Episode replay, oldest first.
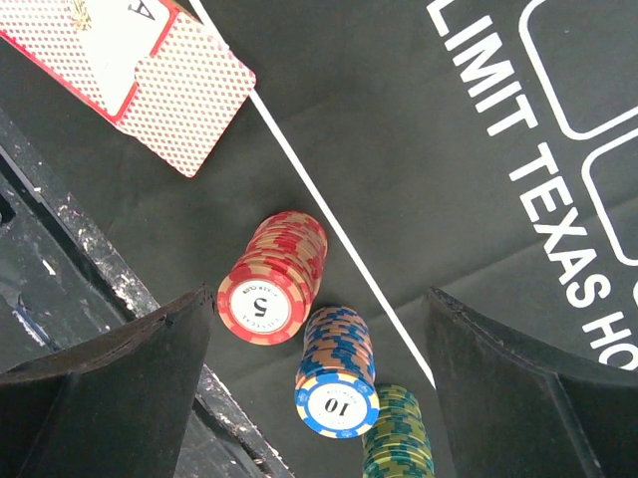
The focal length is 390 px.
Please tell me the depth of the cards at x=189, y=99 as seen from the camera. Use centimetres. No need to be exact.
About 19 cm from the camera.
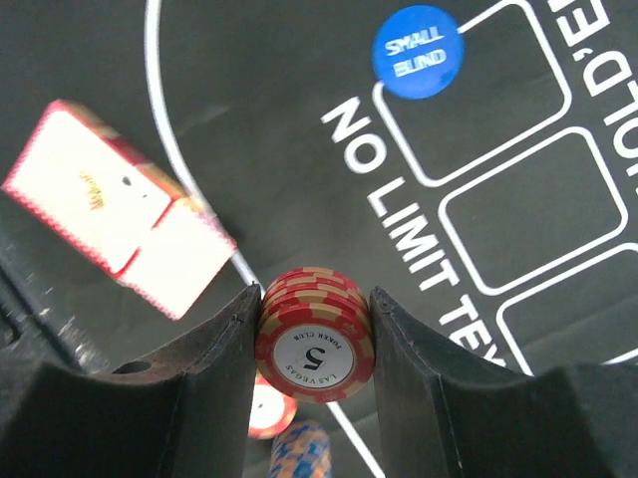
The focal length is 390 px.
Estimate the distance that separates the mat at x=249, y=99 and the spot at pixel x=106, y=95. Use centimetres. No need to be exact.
They're about 9 cm apart.
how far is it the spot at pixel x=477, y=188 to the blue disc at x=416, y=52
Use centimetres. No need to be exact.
Just about 9 cm.
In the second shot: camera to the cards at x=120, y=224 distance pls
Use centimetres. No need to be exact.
About 24 cm from the camera.
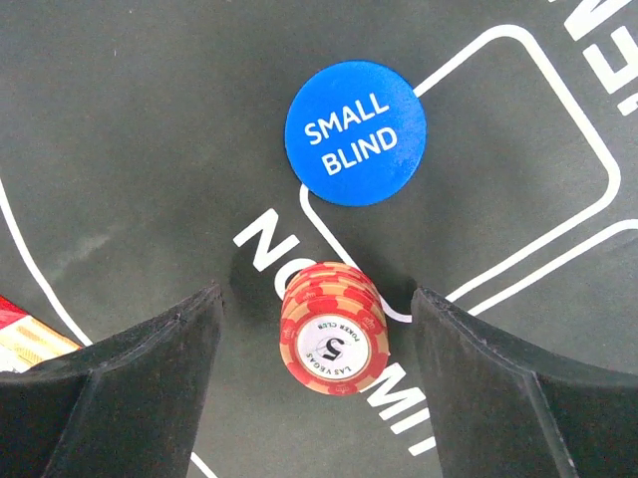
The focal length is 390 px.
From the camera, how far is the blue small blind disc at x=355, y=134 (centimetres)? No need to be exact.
Its depth is about 14 cm.
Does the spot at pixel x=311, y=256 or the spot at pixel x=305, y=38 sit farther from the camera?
The spot at pixel x=311, y=256, it's more distant.
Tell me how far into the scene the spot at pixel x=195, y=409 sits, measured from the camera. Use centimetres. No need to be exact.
12 cm or so.
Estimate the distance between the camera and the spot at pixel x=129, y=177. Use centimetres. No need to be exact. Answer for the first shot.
23 cm from the camera.
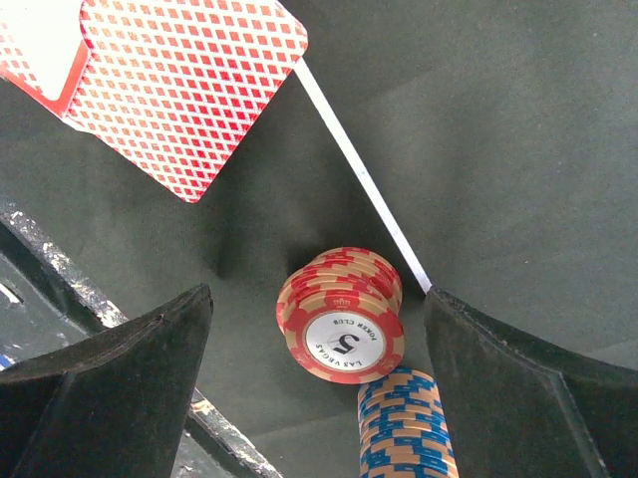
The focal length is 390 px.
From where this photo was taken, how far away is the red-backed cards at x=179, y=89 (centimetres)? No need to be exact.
Around 11 cm.
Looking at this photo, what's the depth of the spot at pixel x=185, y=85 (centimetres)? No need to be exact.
Around 11 cm.
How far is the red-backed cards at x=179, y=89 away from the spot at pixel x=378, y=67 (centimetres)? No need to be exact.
I get 6 cm.
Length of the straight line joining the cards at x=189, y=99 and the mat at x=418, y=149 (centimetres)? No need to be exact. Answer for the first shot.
Around 12 cm, point to point.
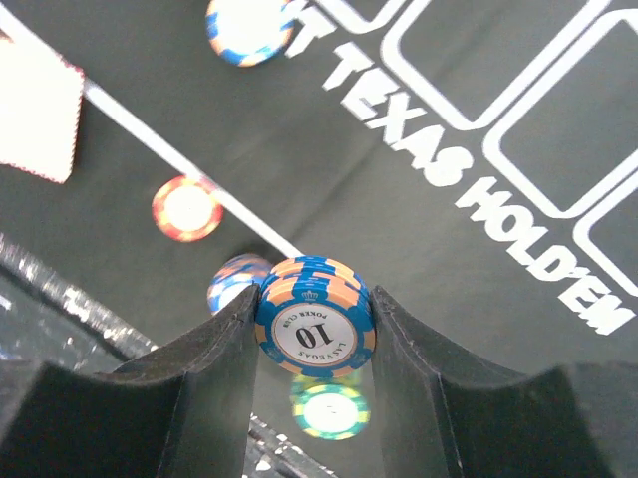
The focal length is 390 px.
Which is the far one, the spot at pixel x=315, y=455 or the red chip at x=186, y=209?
The spot at pixel x=315, y=455 sits farther back.
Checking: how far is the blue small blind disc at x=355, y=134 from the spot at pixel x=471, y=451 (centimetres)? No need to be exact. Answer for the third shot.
Around 10 cm.
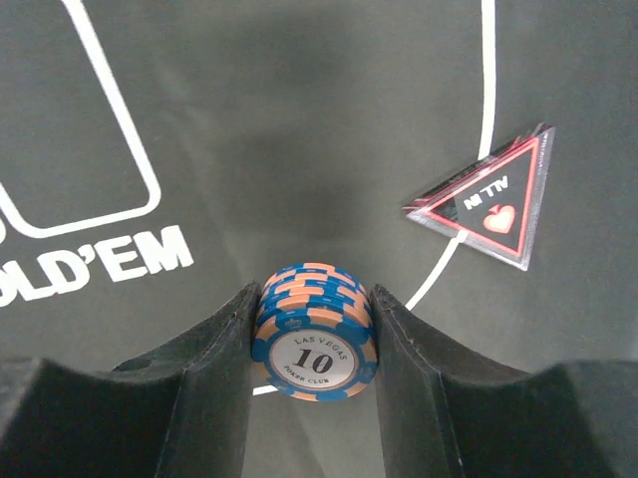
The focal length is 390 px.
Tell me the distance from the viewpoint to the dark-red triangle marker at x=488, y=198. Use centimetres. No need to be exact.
About 18 cm from the camera.
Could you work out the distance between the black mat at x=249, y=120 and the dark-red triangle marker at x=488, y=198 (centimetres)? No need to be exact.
It's about 11 cm.
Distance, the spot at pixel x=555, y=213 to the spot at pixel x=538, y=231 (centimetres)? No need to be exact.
That's roughly 1 cm.
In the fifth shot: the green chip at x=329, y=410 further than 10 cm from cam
yes
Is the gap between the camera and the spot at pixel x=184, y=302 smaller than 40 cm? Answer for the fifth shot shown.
yes
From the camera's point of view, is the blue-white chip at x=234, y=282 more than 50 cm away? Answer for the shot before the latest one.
no
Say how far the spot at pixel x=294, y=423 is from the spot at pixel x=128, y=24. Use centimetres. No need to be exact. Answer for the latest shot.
23 cm
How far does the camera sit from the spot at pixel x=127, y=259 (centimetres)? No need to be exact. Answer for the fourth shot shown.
The spot at pixel x=127, y=259 sits about 17 cm away.
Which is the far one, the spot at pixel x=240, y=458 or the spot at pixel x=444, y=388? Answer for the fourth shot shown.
The spot at pixel x=240, y=458 lies farther out.
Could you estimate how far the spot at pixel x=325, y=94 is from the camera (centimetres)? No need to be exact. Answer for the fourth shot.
That's 12 cm.
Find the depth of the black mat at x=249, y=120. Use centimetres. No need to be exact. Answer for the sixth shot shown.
I'd estimate 17 cm.
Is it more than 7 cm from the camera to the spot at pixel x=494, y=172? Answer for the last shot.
yes
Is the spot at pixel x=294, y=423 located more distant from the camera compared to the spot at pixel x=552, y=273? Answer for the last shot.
yes
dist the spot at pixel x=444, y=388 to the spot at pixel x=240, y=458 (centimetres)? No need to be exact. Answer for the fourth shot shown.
They're about 18 cm apart.
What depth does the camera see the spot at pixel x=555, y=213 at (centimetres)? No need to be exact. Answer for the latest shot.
The camera is 19 cm from the spot at pixel x=555, y=213.
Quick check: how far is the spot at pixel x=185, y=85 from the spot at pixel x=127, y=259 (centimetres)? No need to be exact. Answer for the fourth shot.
They're about 9 cm apart.
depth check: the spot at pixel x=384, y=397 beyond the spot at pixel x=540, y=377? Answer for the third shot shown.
yes
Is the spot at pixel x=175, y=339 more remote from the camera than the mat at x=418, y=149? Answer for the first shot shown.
no
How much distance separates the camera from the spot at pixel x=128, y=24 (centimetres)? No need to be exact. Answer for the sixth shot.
Maybe 15 cm.
